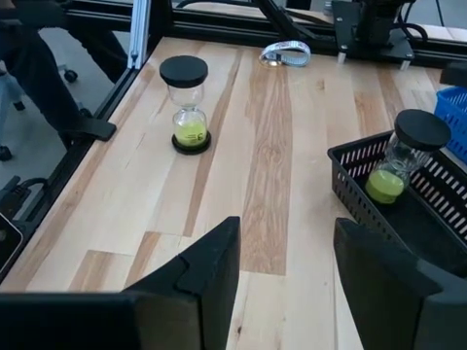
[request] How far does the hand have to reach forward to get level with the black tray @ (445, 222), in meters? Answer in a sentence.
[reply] The forward distance from the fingertips along the approach axis to the black tray @ (445, 222) is 0.189 m.
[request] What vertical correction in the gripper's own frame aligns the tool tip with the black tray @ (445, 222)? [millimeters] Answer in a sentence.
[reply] The up/down move of the end effector in its own frame that lines it up with the black tray @ (445, 222) is 100 mm down.
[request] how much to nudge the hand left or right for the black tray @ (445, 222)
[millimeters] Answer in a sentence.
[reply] In the left-right direction, the black tray @ (445, 222) is displaced from the claw by 179 mm to the right.
